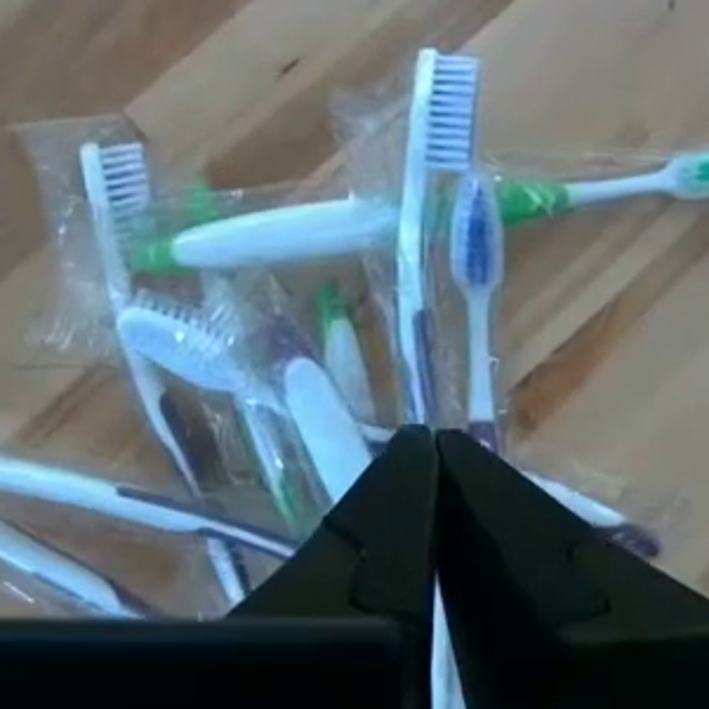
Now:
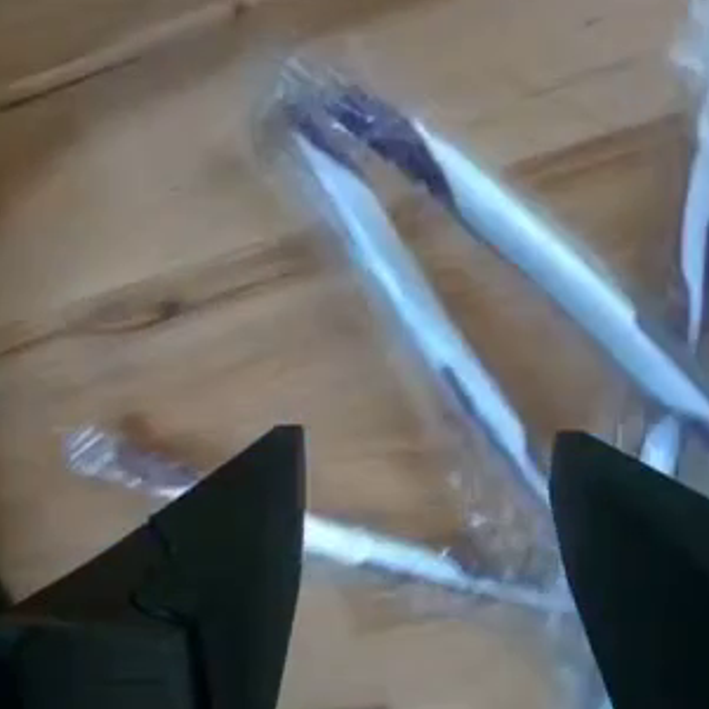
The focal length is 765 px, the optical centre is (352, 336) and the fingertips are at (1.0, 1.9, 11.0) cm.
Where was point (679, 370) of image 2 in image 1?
[166, 507]
